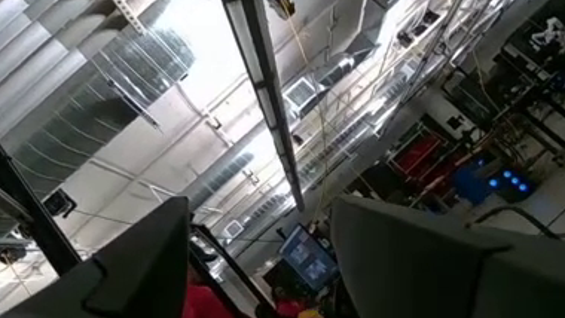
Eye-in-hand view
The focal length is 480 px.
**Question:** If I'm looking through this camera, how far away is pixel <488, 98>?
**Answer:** around 556.5 cm

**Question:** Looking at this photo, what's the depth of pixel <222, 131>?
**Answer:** around 477.4 cm

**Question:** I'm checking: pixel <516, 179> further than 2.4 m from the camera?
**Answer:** yes

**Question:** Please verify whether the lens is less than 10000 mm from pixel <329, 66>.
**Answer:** yes

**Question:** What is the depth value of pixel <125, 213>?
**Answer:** around 463.4 cm

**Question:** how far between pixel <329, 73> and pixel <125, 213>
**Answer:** around 255.7 cm

